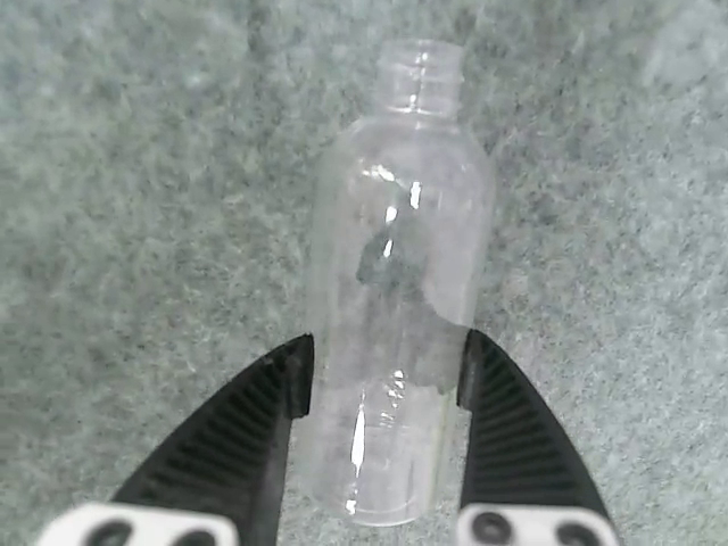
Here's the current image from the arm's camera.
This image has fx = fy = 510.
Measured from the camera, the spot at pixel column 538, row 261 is 5.9 inches away.
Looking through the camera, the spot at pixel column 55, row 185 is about 4.9 inches away.
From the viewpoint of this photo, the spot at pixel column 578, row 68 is 5.2 inches away.
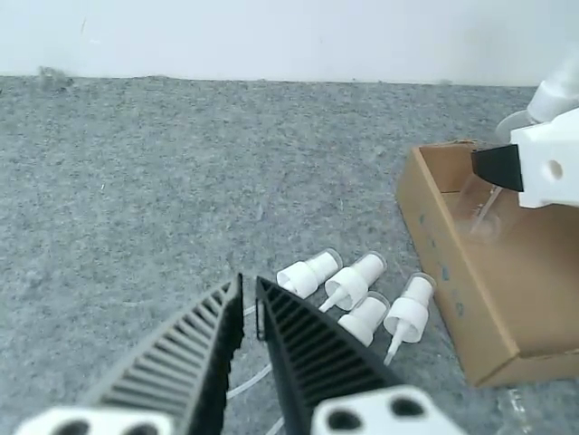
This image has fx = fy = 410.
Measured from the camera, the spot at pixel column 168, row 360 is 3.5 inches away.
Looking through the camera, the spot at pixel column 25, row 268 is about 12.8 inches away.
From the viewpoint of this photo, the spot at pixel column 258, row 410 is 10.6 inches away.
